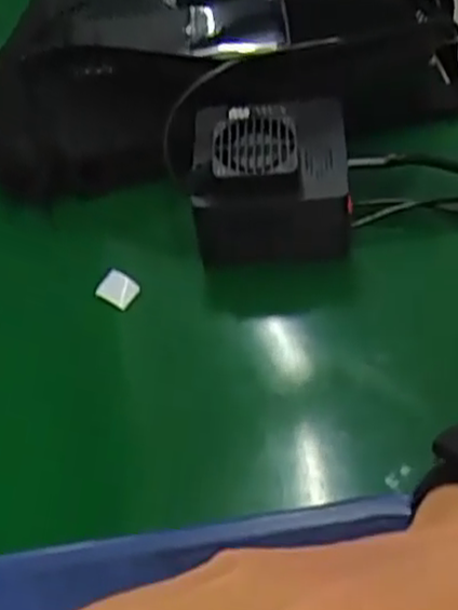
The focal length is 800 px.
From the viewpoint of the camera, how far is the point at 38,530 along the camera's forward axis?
69.3 cm

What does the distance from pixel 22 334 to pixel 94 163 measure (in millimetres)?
211

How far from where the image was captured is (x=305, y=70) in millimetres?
430

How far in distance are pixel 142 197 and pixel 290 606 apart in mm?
342

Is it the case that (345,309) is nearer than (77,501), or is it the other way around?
(345,309)

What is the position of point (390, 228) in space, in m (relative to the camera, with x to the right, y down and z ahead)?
(0.086, -0.041, 0.422)

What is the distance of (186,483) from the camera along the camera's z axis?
2.236 ft

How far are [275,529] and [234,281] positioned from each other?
0.163 meters

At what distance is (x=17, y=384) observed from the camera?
2.115ft

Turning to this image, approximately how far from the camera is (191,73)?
1.337 feet

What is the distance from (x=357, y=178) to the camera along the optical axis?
1.405 ft

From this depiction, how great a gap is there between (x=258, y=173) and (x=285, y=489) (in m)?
0.396

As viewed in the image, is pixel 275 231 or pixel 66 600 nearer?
pixel 66 600

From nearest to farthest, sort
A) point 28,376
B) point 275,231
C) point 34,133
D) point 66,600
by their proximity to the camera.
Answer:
point 66,600 < point 275,231 < point 34,133 < point 28,376

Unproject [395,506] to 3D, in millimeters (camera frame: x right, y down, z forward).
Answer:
(63, 76, 295)

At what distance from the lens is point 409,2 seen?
0.523m

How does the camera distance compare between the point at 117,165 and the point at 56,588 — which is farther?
the point at 117,165

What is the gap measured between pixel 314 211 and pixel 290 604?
0.825 feet

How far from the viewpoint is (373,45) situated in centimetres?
42.3

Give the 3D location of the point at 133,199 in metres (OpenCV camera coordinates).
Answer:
(-0.056, -0.062, 0.474)

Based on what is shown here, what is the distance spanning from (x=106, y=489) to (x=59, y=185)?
0.323 m

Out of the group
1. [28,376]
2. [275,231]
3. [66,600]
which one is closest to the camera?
[66,600]

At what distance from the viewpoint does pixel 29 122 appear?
0.437 meters
